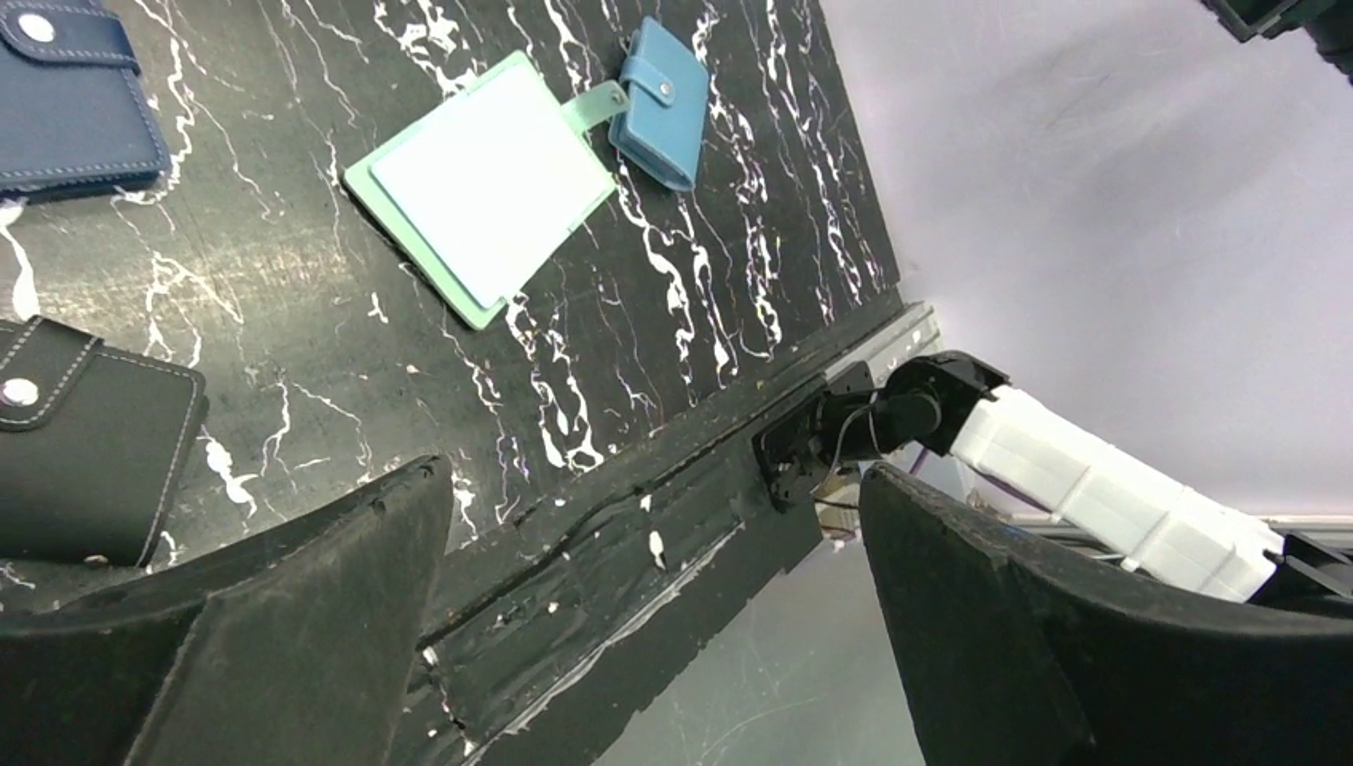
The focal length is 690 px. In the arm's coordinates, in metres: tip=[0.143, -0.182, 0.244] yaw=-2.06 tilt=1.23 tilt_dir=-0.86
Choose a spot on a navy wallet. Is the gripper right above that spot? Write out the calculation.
Navy wallet: at (82, 142)
Spot straight below the gripper: (287, 498)
Offset right in the picture ≈ -0.091 m
Offset up in the picture ≈ 0.129 m
Picture right, in the arm's axes = (cos(yaw), sin(yaw)) = (cos(-2.06), sin(-2.06)) = (-0.470, -0.883)
Picture up, in the arm's axes = (-sin(yaw), cos(yaw)) = (0.883, -0.470)
Move = offset right × picture right + offset up × picture up = -0.091 × (-0.470, -0.883) + 0.129 × (0.883, -0.470) = (0.157, 0.020) m
Target = tip + move = (0.143, -0.182) + (0.157, 0.020) = (0.300, -0.162) m
Length of the move = √(0.157² + 0.020²) = 0.158 m
Lined up (within 0.02 m)? 0.158 ≥ 0.02, so no
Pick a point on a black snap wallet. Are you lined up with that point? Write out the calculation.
Black snap wallet: at (101, 406)
Spot straight below the gripper: (287, 498)
Offset right in the picture ≈ -0.073 m
Offset up in the picture ≈ 0.031 m
Picture right, in the arm's axes = (cos(yaw), sin(yaw)) = (cos(-2.06), sin(-2.06)) = (-0.470, -0.883)
Picture up, in the arm's axes = (-sin(yaw), cos(yaw)) = (0.883, -0.470)
Move = offset right × picture right + offset up × picture up = -0.073 × (-0.470, -0.883) + 0.031 × (0.883, -0.470) = (0.062, 0.050) m
Target = tip + move = (0.143, -0.182) + (0.062, 0.050) = (0.205, -0.132) m
Length of the move = √(0.062² + 0.050²) = 0.080 m
Lined up (within 0.02 m)? 0.080 ≥ 0.02, so no
